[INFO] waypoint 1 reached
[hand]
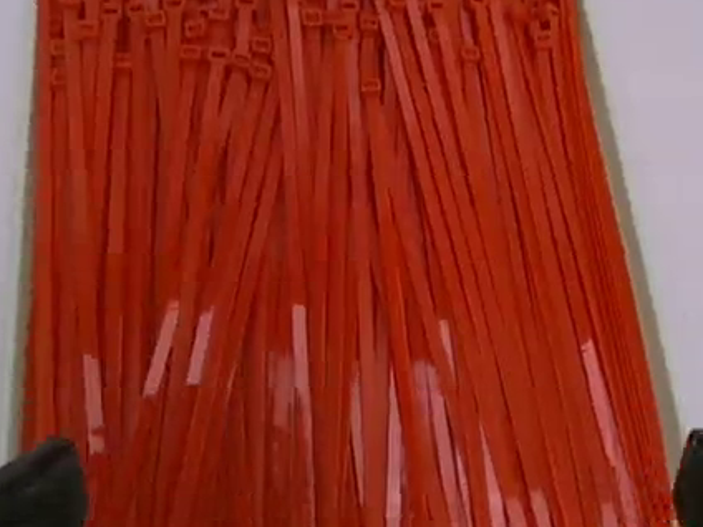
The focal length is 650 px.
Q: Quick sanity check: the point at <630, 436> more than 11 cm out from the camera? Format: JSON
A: {"answer": true}
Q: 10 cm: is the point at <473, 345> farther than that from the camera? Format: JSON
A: {"answer": true}
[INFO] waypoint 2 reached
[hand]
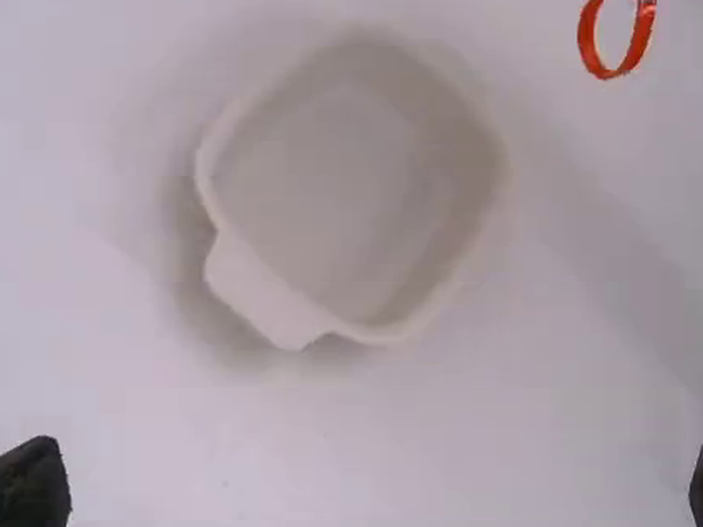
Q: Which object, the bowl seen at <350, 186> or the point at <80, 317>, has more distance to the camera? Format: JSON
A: {"answer": "bowl seen at <350, 186>"}
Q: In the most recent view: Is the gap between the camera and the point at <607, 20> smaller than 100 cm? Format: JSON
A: {"answer": true}
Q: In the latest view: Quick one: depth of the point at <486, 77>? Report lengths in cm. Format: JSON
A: {"answer_cm": 48.4}
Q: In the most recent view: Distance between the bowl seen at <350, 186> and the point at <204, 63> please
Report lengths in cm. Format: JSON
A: {"answer_cm": 10.9}
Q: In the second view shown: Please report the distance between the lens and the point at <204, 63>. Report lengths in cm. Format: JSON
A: {"answer_cm": 36.9}
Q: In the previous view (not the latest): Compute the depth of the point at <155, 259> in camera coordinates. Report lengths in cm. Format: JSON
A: {"answer_cm": 26.7}
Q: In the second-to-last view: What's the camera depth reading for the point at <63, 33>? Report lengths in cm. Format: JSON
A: {"answer_cm": 28.3}
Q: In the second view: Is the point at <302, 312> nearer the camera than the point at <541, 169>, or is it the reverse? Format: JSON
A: {"answer": "point at <302, 312>"}
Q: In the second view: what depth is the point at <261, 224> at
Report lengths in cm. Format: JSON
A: {"answer_cm": 34.0}
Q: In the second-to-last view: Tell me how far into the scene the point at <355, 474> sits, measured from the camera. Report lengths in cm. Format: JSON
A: {"answer_cm": 25.4}
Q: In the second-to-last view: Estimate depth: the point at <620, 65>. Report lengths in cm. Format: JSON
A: {"answer_cm": 32.4}
